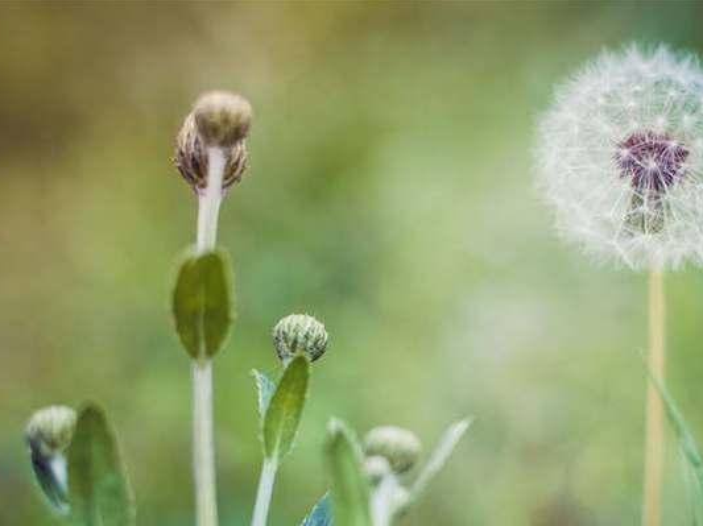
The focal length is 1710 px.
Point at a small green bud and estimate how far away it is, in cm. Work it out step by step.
Position in the image: (52, 451)
Opposite edges: (49, 406), (57, 512)
Size in the image = √((57 − 49)² + (512 − 406)²) = 106 px
Real size ≈ 1.7 cm
Distance = focal length × real size ÷ size in the image = 1710 × 1.7 ÷ 106 = 27.4 cm
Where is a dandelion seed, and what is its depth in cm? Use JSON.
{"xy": [654, 160], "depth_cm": 35.3}
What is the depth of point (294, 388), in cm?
27.9
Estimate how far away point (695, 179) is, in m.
0.362
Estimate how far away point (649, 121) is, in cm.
36.1
